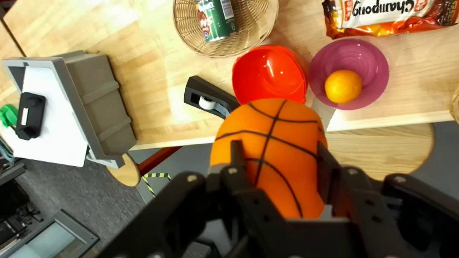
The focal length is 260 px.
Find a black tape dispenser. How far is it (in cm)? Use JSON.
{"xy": [200, 89], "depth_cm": 59.5}
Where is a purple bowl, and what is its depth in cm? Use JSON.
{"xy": [374, 73], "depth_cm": 43.7}
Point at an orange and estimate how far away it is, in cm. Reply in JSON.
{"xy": [343, 87], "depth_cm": 42.5}
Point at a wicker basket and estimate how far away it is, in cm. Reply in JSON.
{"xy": [256, 25], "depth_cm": 49.4}
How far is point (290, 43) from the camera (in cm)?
48.9
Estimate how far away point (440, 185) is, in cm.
128.2
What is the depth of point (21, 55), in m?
1.007
